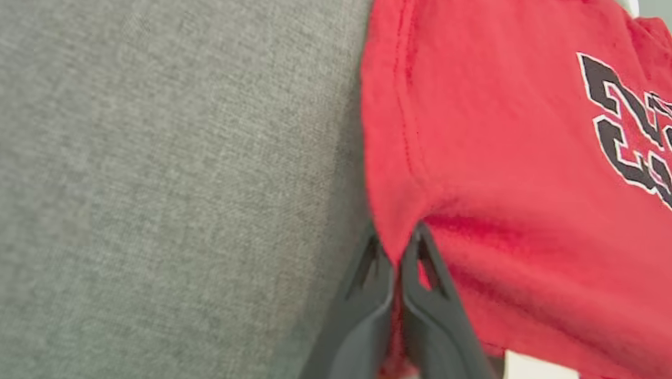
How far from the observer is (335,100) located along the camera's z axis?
144 millimetres

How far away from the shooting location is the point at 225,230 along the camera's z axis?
0.112 meters

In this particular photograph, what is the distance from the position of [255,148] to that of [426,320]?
0.232ft

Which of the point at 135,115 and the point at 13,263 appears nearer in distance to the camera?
the point at 13,263

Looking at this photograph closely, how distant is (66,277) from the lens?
0.094 m

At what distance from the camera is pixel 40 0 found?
0.368 feet

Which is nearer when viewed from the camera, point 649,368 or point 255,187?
point 255,187

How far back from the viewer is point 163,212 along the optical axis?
0.352 feet

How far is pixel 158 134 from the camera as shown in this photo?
11.3 centimetres

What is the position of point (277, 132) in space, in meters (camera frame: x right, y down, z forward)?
(-0.016, -0.016, 0.130)

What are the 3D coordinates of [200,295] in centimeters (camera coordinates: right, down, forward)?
(-3.1, 2.4, 10.5)

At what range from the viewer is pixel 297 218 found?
0.401 feet

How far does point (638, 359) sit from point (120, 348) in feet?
0.549

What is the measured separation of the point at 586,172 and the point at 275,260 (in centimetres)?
15.7

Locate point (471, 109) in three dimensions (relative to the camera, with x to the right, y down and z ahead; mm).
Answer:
(54, -32, 173)

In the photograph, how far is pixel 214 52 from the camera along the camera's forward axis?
0.130m

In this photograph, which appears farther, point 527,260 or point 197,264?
point 527,260

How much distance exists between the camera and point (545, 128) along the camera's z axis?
190 mm

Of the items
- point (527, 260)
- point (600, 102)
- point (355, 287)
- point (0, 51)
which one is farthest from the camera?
point (600, 102)

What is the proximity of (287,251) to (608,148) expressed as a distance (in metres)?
0.196

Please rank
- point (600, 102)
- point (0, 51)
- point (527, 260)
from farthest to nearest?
point (600, 102) → point (527, 260) → point (0, 51)

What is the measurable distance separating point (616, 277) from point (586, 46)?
17.1 cm

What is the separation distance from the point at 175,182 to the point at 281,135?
3.3 centimetres
